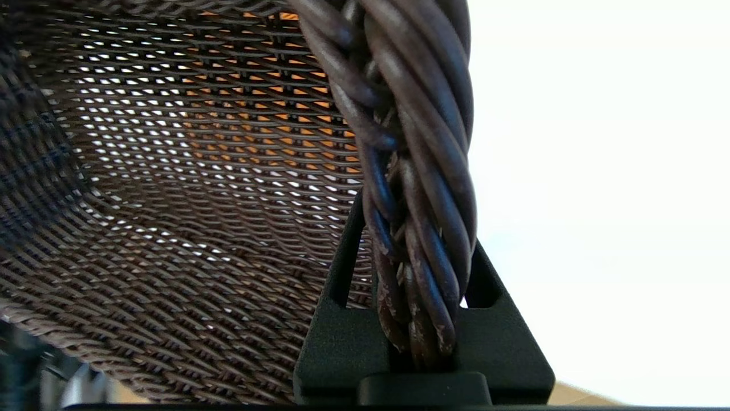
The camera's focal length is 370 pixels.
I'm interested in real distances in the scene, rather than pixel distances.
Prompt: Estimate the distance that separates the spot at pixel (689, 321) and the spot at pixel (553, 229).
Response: The distance separating the spot at pixel (689, 321) and the spot at pixel (553, 229) is roughly 15.1 cm.

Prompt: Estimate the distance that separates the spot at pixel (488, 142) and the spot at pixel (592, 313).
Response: The distance separating the spot at pixel (488, 142) and the spot at pixel (592, 313) is roughly 22.0 cm.

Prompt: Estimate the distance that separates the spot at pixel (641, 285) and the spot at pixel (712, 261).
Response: The distance separating the spot at pixel (641, 285) and the spot at pixel (712, 261) is roughly 6.3 cm.

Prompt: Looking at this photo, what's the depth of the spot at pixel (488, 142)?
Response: The camera depth at the spot at pixel (488, 142) is 43.4 cm.

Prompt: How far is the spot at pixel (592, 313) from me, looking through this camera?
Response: The spot at pixel (592, 313) appears at a camera distance of 39.9 cm.

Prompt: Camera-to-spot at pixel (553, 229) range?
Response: The distance between the lens and the spot at pixel (553, 229) is 41.2 cm.

